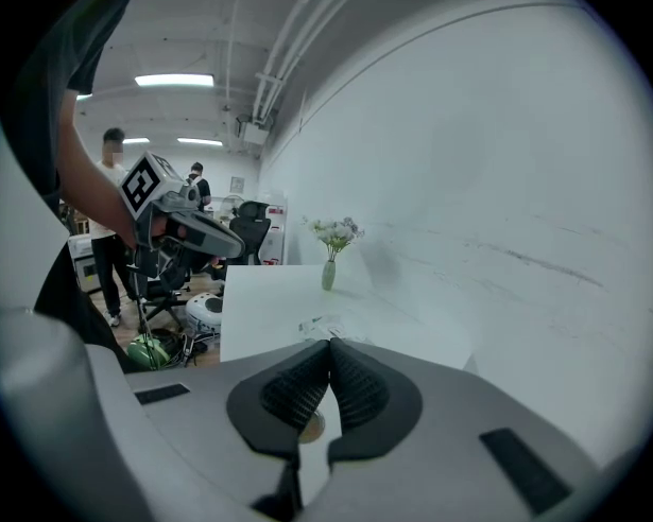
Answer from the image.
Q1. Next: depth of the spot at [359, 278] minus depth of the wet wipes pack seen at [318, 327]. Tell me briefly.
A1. Around 1.5 ft deeper.

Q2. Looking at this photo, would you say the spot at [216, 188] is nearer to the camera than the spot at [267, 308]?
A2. No.

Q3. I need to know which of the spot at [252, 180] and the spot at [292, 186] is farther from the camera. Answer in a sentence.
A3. The spot at [252, 180] is the farther one.

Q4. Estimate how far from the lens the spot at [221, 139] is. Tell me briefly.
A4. 12.2 ft, roughly.

